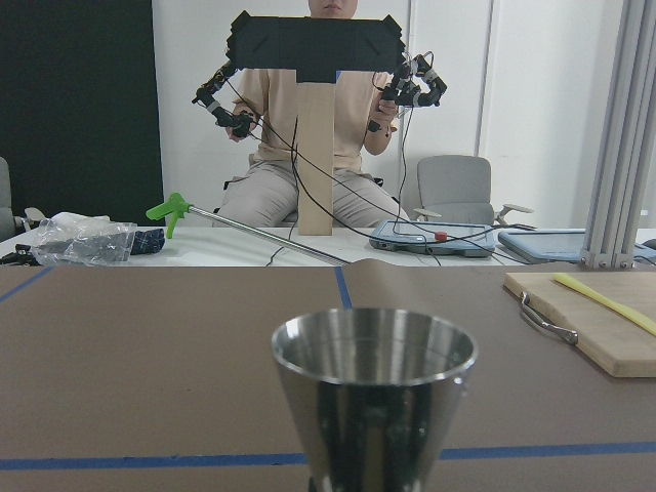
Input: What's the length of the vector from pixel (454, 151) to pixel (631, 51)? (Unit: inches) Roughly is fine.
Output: 80 in.
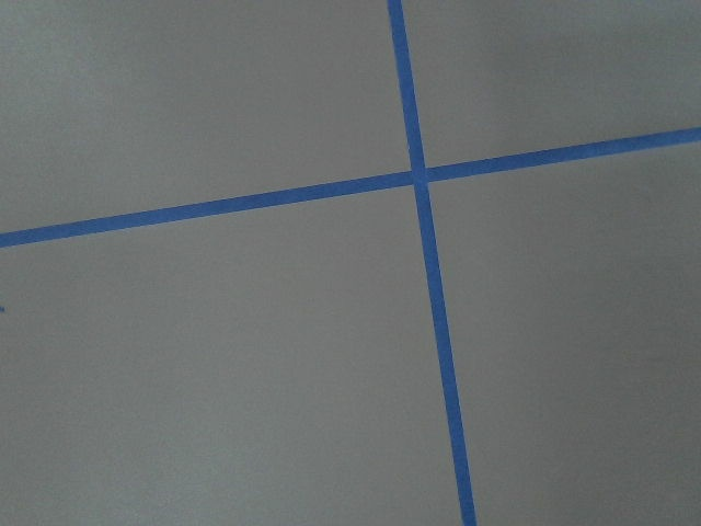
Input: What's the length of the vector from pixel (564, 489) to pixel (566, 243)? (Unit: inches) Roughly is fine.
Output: 7 in.
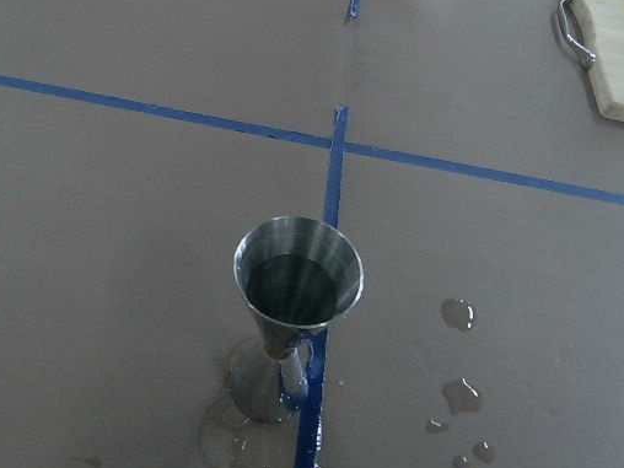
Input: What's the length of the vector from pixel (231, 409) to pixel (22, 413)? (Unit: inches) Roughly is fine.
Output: 4 in.
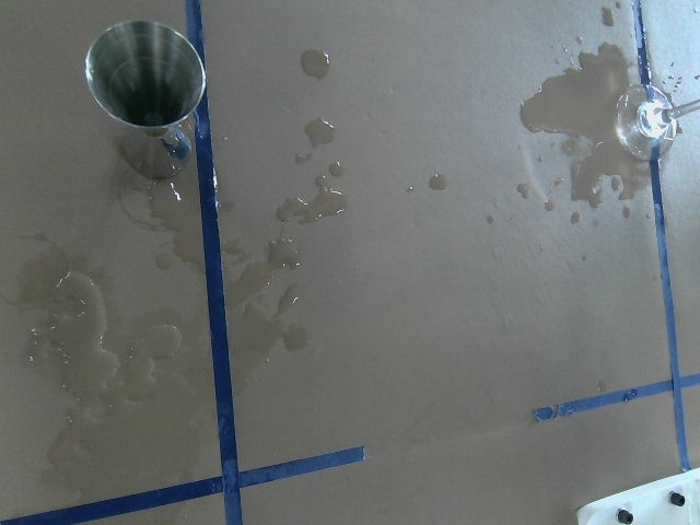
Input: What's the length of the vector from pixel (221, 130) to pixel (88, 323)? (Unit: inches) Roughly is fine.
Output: 6 in.
